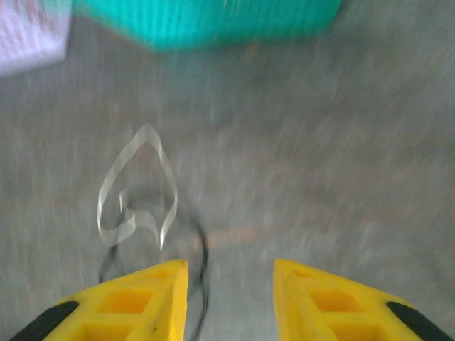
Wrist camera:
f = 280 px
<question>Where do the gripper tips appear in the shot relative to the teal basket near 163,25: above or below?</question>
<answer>Below.</answer>
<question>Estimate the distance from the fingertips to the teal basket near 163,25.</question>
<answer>About 0.239 meters.</answer>
